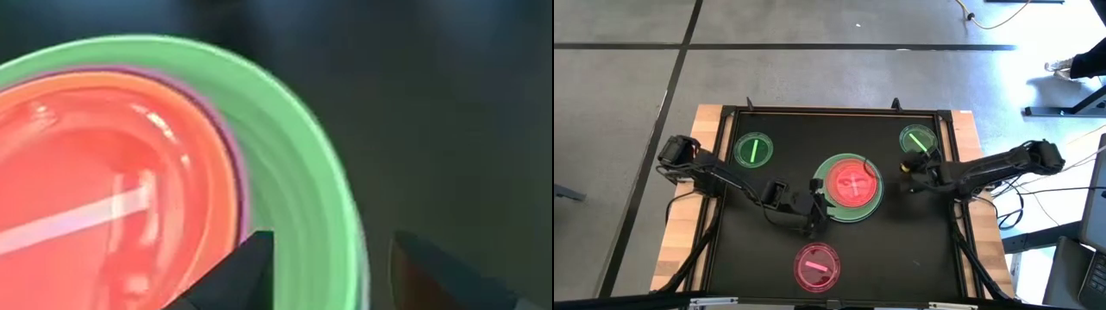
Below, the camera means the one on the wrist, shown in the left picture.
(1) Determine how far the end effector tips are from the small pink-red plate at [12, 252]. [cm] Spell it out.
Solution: nineteen centimetres
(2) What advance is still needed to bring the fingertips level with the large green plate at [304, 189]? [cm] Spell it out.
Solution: eleven centimetres
